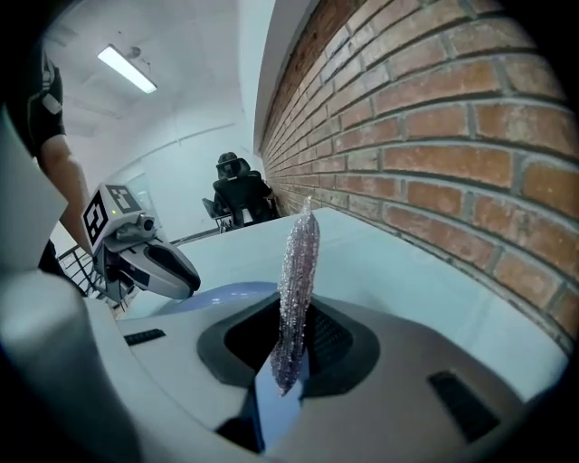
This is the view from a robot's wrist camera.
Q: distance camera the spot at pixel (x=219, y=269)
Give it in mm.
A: Looks like 253 mm.
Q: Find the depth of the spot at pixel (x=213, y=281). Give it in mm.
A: Its depth is about 223 mm.
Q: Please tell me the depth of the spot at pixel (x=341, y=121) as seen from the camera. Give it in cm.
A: 30.5 cm, roughly.
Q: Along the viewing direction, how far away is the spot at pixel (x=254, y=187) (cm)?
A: Estimated at 136.2 cm.
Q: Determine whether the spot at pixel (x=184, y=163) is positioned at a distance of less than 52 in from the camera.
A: nope
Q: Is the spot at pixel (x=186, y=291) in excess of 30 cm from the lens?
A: nope
